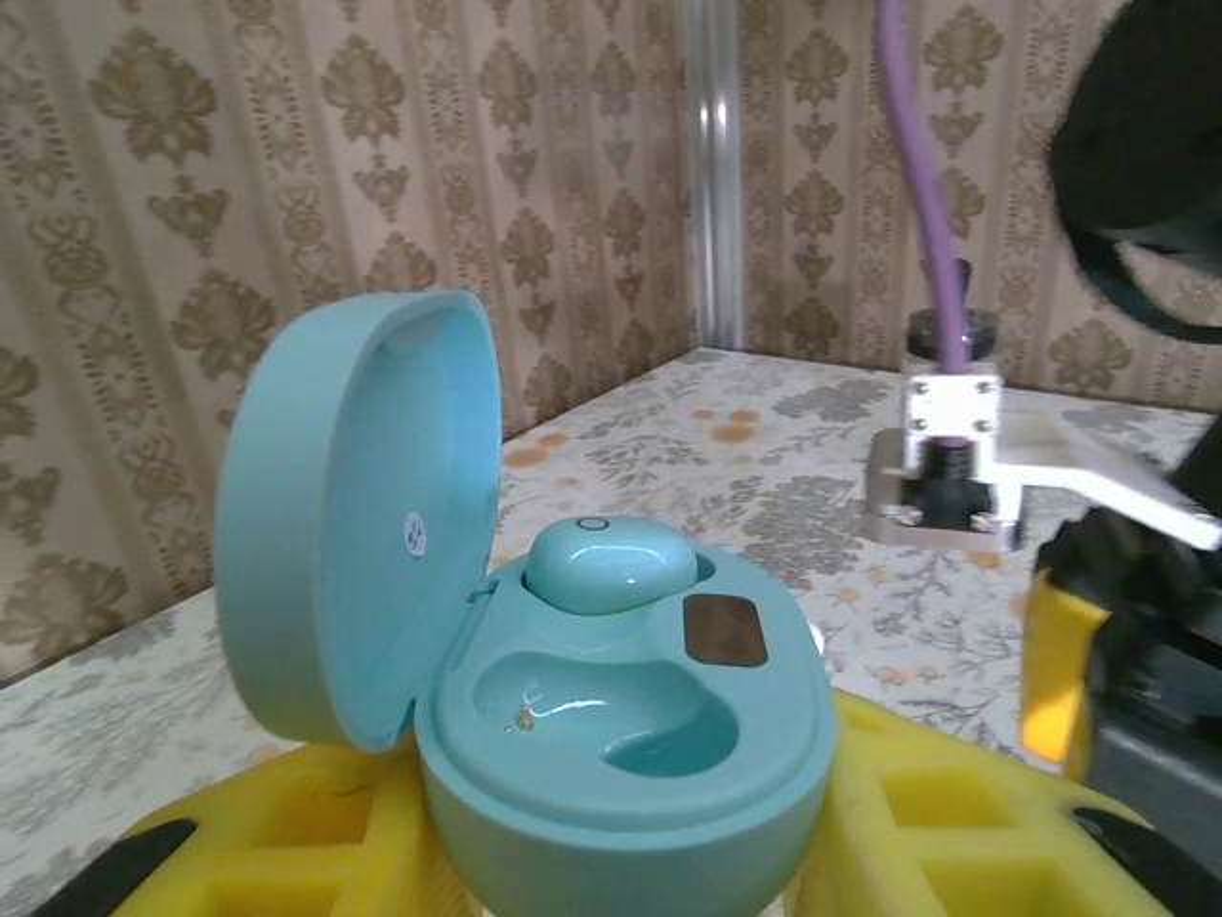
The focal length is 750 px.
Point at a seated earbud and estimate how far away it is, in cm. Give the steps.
Location: (592, 564)
Opposite edges: (527, 566), (695, 566)
Apparent span = 695 - 527 = 168 px
Actual span ≈ 2.0 cm
Depth = focal length × actual span / apparent span = 750 × 2.0 / 168 = 8.9 cm
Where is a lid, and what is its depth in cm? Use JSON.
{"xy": [363, 459], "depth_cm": 7.2}
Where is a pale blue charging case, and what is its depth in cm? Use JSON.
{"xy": [613, 698], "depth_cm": 7.4}
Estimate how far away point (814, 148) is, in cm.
78.5
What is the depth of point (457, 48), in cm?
58.0
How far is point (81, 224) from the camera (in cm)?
41.3
